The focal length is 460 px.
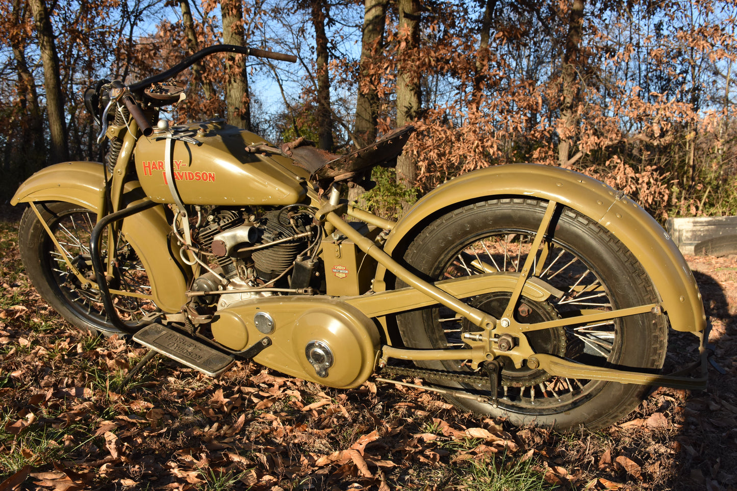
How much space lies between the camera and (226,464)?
220 cm

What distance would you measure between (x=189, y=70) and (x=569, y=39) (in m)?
11.5

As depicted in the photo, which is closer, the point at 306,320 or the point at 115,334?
the point at 306,320

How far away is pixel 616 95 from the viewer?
6715mm

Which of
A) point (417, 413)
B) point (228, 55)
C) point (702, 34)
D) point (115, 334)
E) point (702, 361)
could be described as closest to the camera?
point (702, 361)

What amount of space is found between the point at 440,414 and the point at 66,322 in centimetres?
298

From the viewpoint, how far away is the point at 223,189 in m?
2.66

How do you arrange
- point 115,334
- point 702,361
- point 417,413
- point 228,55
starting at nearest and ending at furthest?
point 702,361 → point 417,413 → point 115,334 → point 228,55

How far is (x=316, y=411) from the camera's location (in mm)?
2635

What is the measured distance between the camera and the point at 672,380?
2.00m

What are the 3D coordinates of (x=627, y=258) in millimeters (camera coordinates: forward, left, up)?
(2061, -1153, -59)

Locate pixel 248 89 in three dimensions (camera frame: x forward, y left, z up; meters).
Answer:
(8.12, 2.10, 2.74)

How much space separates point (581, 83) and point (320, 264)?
6.08 metres

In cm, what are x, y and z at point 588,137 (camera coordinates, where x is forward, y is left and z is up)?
(628, -299, 147)

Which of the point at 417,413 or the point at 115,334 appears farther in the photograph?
the point at 115,334

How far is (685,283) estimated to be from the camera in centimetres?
199

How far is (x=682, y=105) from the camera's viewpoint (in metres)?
5.79

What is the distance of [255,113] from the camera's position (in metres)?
17.8

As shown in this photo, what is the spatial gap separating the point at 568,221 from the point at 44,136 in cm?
1564

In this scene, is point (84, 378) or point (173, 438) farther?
point (84, 378)

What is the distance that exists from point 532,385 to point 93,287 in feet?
9.91

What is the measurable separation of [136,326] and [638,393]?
9.91 ft

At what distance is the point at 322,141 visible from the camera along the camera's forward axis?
10.4m
